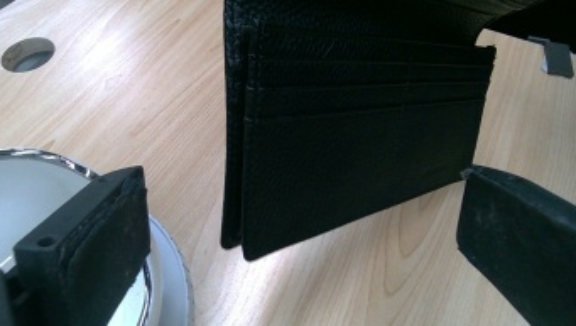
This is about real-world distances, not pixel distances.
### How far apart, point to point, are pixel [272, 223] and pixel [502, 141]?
9.4 inches.

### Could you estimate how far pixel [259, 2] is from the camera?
4.4 inches.

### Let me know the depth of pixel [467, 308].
9.0 inches.

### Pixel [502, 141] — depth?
11.7 inches.

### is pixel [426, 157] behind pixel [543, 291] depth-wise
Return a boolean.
True

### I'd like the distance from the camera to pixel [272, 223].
5.5 inches.

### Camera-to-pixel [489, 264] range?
3.5 inches.

